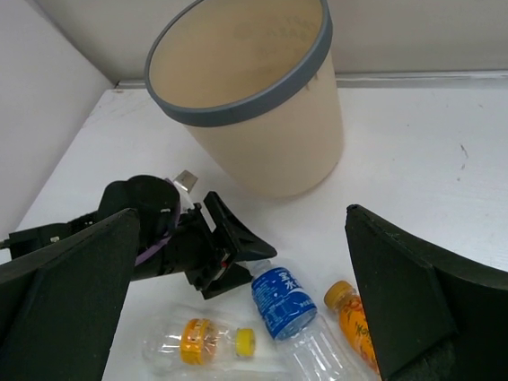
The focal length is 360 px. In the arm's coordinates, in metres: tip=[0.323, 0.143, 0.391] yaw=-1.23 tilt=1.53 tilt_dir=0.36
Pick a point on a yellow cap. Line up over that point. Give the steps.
Yellow cap: pixel (246, 335)
Spot straight below the gripper: (355, 357)
Gap right in the picture ≈ -0.128 m
Gap up in the picture ≈ 0.027 m
Picture right, in the arm's axes = (cos(yaw), sin(yaw)) = (cos(-1.23), sin(-1.23)) = (0.334, -0.942)
Picture up, in the arm's axes = (-sin(yaw), cos(yaw)) = (0.942, 0.334)
Move = gap right × picture right + gap up × picture up = -0.128 × (0.334, -0.942) + 0.027 × (0.942, 0.334) = (-0.017, 0.130) m
Goal = tip + move = (0.323, 0.143) + (-0.017, 0.130) = (0.306, 0.273) m
Distance to move = √((-0.017)² + 0.130²) = 0.131 m
Lined up already (within 0.02 m)? 0.131 ≥ 0.02, so no
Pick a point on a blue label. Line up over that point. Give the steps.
Blue label: pixel (285, 308)
Spot straight below the gripper: (355, 357)
Gap right in the picture ≈ -0.066 m
Gap up in the picture ≈ 0.047 m
Picture right, in the arm's axes = (cos(yaw), sin(yaw)) = (cos(-1.23), sin(-1.23)) = (0.334, -0.942)
Picture up, in the arm's axes = (-sin(yaw), cos(yaw)) = (0.942, 0.334)
Move = gap right × picture right + gap up × picture up = -0.066 × (0.334, -0.942) + 0.047 × (0.942, 0.334) = (0.022, 0.078) m
Goal = tip + move = (0.323, 0.143) + (0.022, 0.078) = (0.345, 0.221) m
Distance to move = √(0.022² + 0.078²) = 0.081 m
Lined up already (within 0.02 m)? 0.081 ≥ 0.02, so no
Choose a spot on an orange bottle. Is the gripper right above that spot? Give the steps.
Orange bottle: pixel (341, 298)
Spot straight below the gripper: (355, 357)
Gap right in the picture ≈ -0.001 m
Gap up in the picture ≈ 0.058 m
Picture right, in the arm's axes = (cos(yaw), sin(yaw)) = (cos(-1.23), sin(-1.23)) = (0.334, -0.942)
Picture up, in the arm's axes = (-sin(yaw), cos(yaw)) = (0.942, 0.334)
Move = gap right × picture right + gap up × picture up = -0.001 × (0.334, -0.942) + 0.058 × (0.942, 0.334) = (0.054, 0.020) m
Goal = tip + move = (0.323, 0.143) + (0.054, 0.020) = (0.377, 0.163) m
Distance to move = √(0.054² + 0.020²) = 0.058 m
Lined up (within 0.02 m)? 0.058 ≥ 0.02, so no
